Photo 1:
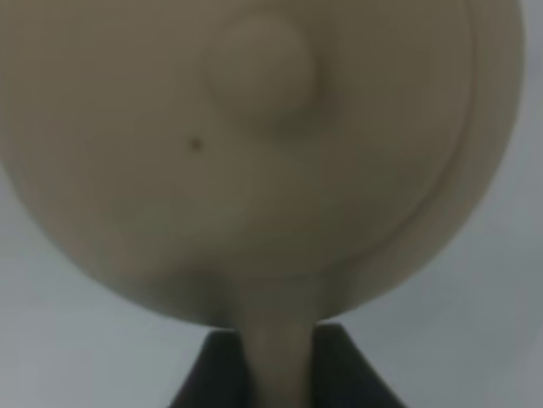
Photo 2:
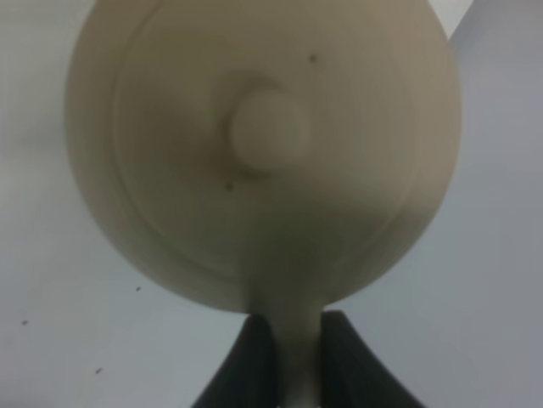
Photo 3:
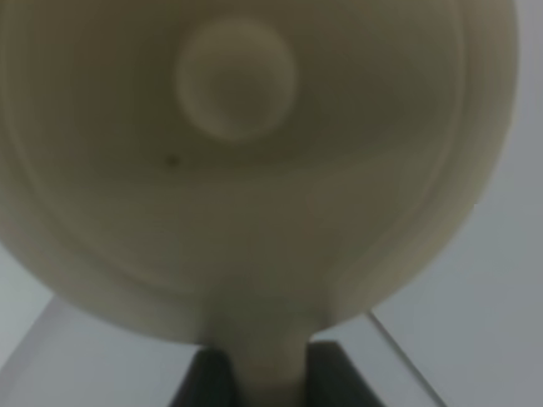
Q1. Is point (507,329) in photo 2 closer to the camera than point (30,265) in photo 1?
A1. no

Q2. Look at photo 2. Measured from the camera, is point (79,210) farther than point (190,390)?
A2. no

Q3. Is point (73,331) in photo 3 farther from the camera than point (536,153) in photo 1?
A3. yes

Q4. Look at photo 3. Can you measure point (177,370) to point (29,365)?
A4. 0.136m

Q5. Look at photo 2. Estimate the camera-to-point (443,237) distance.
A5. 0.455m

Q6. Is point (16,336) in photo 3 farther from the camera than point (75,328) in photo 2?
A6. yes

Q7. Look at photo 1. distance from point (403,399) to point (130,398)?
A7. 0.105m

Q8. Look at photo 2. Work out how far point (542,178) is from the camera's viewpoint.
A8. 0.431m

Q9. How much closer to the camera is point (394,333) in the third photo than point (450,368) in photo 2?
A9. 0.113m

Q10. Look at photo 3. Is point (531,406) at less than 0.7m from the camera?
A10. yes

